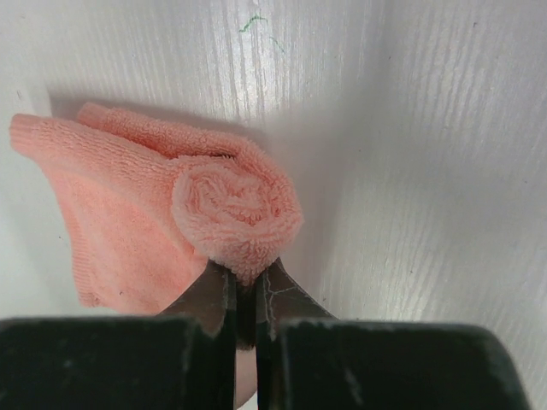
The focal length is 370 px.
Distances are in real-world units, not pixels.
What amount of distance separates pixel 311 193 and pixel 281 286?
7.7cm

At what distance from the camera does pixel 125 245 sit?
0.619ft

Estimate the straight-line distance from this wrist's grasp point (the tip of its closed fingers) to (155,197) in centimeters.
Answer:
4.6

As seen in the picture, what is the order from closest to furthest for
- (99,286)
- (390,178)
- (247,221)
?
(247,221), (390,178), (99,286)

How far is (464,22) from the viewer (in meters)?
0.121

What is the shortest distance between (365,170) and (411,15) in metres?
0.058

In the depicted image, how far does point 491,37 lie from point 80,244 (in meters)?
0.210

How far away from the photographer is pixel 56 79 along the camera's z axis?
0.545ft

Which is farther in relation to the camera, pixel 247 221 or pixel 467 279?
pixel 467 279

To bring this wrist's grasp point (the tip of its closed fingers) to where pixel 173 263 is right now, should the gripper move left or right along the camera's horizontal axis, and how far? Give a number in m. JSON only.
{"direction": "left", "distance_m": 0.040}

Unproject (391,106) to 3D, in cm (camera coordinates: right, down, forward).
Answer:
(4.3, -3.6, 13.9)

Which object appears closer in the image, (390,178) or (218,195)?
(218,195)

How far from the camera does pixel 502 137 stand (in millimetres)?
136

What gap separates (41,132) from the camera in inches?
6.13

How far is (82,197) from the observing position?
17.7 cm

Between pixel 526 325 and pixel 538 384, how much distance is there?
0.043m

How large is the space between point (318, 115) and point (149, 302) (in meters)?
0.139

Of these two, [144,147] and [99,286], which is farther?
[99,286]

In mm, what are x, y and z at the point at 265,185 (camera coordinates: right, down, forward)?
(-3, -7, 140)

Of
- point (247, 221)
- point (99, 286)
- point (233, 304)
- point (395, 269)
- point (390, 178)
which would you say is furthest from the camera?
point (99, 286)

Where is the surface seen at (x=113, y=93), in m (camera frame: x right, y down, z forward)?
(-0.073, -0.051, 0.163)

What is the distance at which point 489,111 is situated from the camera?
5.21 inches

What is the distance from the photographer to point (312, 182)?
163 millimetres

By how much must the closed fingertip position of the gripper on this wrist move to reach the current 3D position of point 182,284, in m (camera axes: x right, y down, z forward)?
(-0.037, 0.024, 0.040)

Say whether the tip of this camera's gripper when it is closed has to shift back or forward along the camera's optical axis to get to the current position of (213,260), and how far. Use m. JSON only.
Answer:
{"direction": "back", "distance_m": 0.033}

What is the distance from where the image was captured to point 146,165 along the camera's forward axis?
0.153 metres

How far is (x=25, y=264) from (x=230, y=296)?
23.2cm
